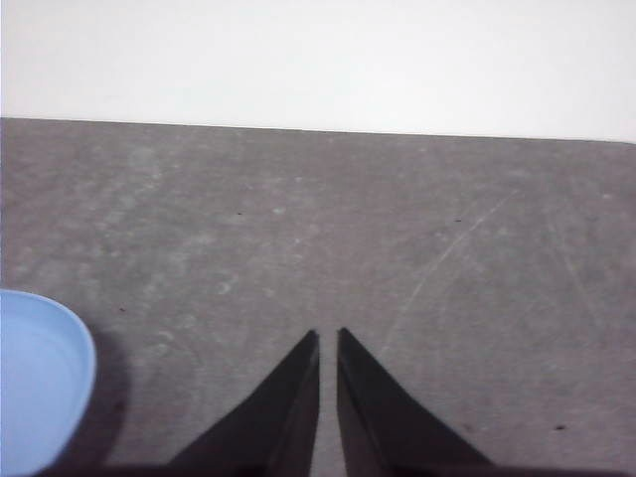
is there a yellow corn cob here No.
please estimate depth for the point at <125, 456> Approximately 23.1 centimeters.
What's the distance from my viewpoint to the point at <238, 426>? Approximately 7.6 centimeters.
